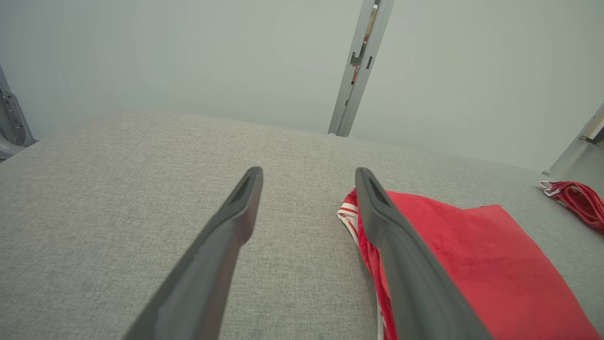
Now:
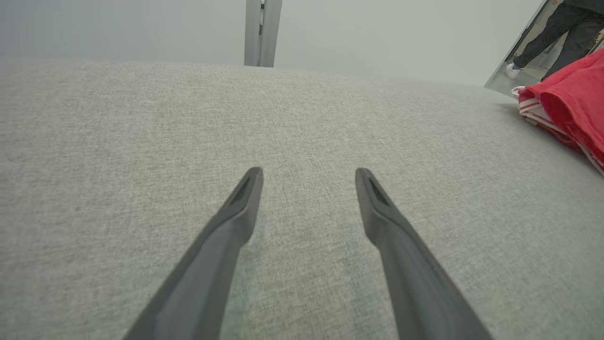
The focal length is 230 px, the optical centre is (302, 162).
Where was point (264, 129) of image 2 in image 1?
[353, 176]
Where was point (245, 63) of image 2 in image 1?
[328, 133]
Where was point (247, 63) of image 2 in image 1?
[329, 132]
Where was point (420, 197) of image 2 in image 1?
hidden
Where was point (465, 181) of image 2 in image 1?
hidden
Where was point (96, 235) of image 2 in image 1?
[292, 205]
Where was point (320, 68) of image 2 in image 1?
[385, 137]
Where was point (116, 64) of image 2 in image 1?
[275, 130]
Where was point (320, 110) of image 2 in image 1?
[385, 171]
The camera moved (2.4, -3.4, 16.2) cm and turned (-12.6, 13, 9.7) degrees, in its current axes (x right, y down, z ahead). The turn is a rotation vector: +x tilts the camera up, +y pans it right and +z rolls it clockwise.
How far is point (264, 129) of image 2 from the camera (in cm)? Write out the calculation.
Match in image 1: (353, 176)
Lens distortion: small
Without the rotation = (353, 176) rotated by (12.6, -13, -9.7) degrees = (298, 121)
Parallax in x = 298 - 264 = 34 px
Pixels from centre = 298 - 302 = -4 px
Depth = (focal length * move right - pixels from centre * move ahead) / parallax = (230 * 2.4 - (-4) * 16.2) / 34 = (552 - (-64.8)) / 34 = 616.8 / 34 = 18.1 cm
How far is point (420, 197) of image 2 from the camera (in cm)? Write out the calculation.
Match in image 1: hidden, so can't triangulate
Depth: about 15.8 cm
